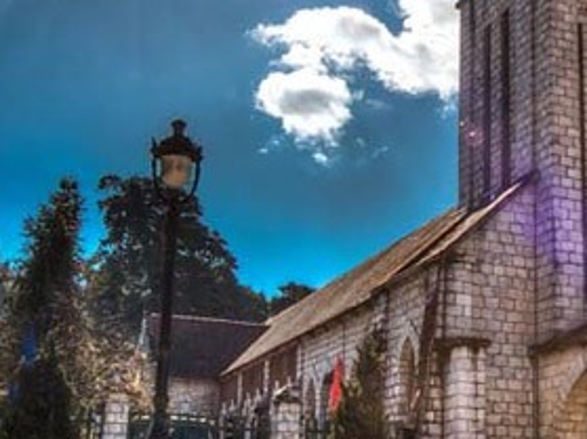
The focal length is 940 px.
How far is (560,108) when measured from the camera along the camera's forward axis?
21835 mm

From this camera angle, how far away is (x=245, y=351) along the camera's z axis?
4872 centimetres

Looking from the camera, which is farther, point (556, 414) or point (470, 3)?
point (470, 3)

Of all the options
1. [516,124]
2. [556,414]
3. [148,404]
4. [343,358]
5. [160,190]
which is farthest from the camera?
[148,404]

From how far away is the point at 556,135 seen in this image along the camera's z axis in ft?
70.9

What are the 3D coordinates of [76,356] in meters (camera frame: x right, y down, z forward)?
(-6.74, 4.27, 30.80)

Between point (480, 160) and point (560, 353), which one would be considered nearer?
point (560, 353)

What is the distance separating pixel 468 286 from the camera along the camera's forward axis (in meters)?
20.7

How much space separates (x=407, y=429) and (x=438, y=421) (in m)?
0.70

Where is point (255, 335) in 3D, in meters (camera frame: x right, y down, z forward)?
(-1.96, 6.18, 51.48)

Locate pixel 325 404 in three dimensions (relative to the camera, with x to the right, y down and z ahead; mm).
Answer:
(1018, 5739, 29685)

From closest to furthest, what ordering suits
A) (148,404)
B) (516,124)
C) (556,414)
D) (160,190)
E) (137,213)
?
1. (160,190)
2. (556,414)
3. (516,124)
4. (148,404)
5. (137,213)

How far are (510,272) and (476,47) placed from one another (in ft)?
26.3

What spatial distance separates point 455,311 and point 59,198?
1465 cm

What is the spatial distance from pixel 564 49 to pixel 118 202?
49.5m

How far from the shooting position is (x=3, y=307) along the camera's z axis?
1317 inches

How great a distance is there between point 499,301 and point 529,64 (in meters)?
6.20

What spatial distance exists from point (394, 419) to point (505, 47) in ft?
33.9

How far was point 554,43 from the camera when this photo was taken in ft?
72.8

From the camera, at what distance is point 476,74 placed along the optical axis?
85.6ft

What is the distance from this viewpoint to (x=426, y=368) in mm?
20251

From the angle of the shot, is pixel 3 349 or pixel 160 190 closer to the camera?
pixel 160 190

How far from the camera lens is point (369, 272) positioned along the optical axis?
102ft
